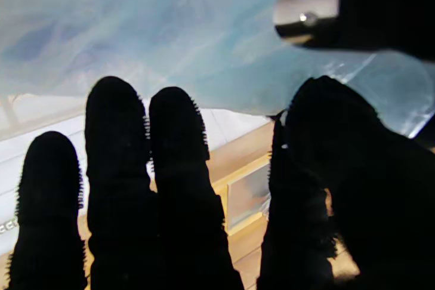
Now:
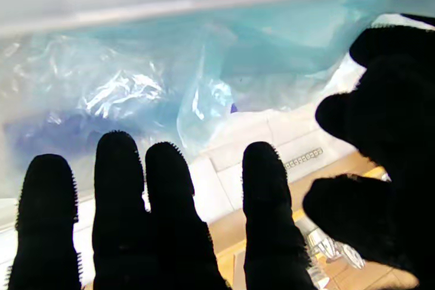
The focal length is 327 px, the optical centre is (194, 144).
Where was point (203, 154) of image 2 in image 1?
hidden
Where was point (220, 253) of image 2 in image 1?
[215, 184]
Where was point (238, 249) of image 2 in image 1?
[232, 180]
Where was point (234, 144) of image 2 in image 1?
hidden
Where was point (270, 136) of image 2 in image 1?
hidden
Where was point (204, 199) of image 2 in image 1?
hidden
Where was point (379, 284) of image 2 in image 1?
hidden
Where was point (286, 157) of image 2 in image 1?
hidden
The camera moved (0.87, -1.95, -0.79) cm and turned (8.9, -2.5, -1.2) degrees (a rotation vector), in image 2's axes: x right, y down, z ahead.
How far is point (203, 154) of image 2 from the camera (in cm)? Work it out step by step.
Same point in image 1: hidden, so can't triangulate
Depth ≈ 39.0 cm
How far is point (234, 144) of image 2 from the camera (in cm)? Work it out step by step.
Same point in image 1: hidden, so can't triangulate
Depth ≈ 40.8 cm
